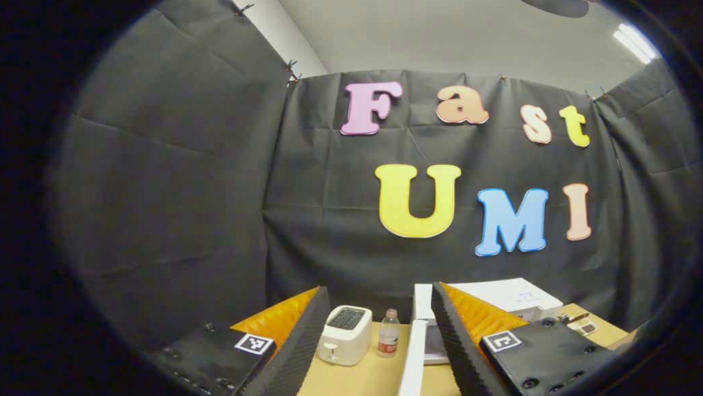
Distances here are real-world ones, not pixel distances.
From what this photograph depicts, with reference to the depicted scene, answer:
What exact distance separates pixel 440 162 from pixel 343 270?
2.159 ft

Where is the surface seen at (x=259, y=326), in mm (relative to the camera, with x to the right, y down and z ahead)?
(-51, 76, 88)

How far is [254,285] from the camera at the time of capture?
82.1 centimetres

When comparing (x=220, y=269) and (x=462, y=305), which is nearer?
(x=462, y=305)

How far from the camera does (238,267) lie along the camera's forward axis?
2.466 feet

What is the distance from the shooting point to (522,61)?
51.51 inches

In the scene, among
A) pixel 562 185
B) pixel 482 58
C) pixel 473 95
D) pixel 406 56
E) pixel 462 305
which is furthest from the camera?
pixel 406 56

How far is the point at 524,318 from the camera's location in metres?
0.36

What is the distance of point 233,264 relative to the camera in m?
0.73

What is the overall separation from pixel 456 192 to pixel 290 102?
0.99 metres

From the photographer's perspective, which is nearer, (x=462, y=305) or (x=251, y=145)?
(x=462, y=305)

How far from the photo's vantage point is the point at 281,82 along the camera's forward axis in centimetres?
99.7

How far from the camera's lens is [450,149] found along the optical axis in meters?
0.85

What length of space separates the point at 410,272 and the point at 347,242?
0.29 m

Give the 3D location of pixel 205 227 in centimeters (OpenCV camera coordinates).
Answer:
(-51.3, 12.1, 62.9)

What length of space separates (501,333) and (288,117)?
46.81 inches

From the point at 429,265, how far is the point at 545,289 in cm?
65.5

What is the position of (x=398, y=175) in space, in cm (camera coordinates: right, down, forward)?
(19.5, -10.6, 88.2)

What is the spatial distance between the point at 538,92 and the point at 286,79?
4.775ft

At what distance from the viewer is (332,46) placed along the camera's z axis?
6.637 feet

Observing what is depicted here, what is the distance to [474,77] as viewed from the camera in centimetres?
86.2

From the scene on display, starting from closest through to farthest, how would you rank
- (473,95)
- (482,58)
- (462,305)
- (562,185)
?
1. (462,305)
2. (562,185)
3. (473,95)
4. (482,58)

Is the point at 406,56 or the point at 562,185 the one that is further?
the point at 406,56
